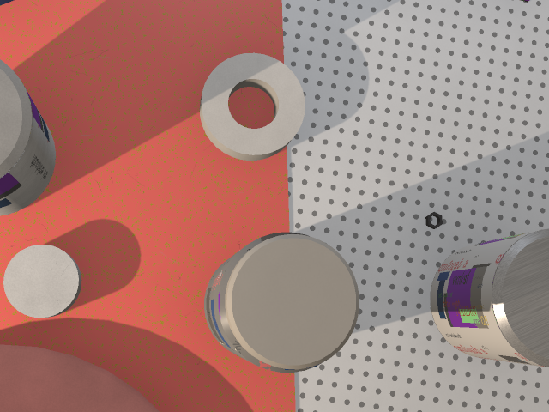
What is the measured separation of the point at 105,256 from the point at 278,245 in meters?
0.169

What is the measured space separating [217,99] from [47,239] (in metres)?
0.135

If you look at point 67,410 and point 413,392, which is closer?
point 67,410

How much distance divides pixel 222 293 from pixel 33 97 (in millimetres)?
209

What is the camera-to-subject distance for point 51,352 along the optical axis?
1.592 feet

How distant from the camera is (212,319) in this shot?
459 mm

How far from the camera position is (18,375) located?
1.597 ft

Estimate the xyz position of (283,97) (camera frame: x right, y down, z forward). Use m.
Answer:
(0.006, -0.068, 0.528)

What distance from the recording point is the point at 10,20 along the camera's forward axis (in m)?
0.529

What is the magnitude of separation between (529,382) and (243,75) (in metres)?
0.272

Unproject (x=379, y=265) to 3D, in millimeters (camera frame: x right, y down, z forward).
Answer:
(68, 39, 544)

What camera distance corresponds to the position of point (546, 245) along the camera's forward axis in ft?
1.460

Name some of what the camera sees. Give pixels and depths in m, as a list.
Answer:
- jar (283,302): 0.386 m
- can (497,299): 0.440 m
- cap (42,281): 0.492 m

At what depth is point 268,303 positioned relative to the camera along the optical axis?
385mm

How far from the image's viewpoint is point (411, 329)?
54.2 centimetres

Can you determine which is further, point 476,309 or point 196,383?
point 196,383

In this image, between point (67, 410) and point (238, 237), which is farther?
point (238, 237)

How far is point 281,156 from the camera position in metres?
0.543
